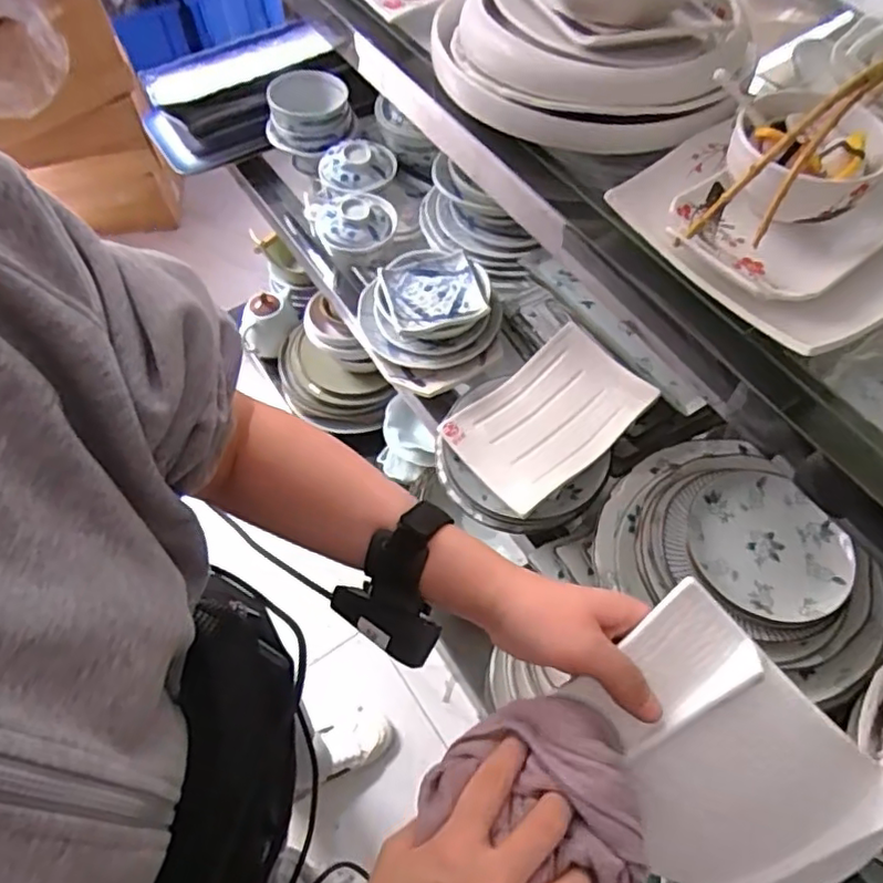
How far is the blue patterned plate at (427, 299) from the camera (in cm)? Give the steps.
Edge pixels: (380, 289), (490, 289)
Real span ≈ 14.7 cm
Apparent span = 490 − 380 = 110 px
Focal length ≈ 660 px
Depth = focal length × real span ÷ apparent span = 660 × 14.7 ÷ 110 = 88.2 cm
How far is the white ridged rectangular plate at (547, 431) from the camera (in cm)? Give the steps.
Edge pixels: (476, 476), (619, 362)
Real span ≈ 20.4 cm
Apparent span = √((619 − 476)² + (476 − 362)²) = 183 px
Depth = focal length × real span ÷ apparent span = 660 × 20.4 ÷ 183 = 73.6 cm
